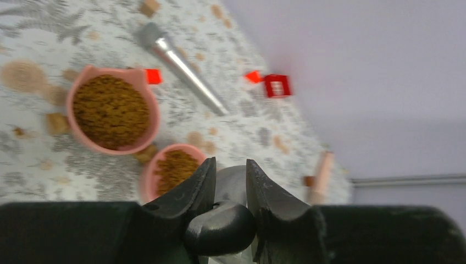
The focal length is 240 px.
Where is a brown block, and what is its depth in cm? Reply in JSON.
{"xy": [57, 121], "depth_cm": 29.1}
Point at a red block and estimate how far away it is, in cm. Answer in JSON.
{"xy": [277, 84], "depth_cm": 70.2}
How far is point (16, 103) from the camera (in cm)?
30.2
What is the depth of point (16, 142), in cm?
29.5
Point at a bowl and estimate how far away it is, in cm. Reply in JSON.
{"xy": [133, 75], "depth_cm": 35.7}
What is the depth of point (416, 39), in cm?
54.0
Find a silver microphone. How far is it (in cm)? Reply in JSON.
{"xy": [154, 38], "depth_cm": 41.9}
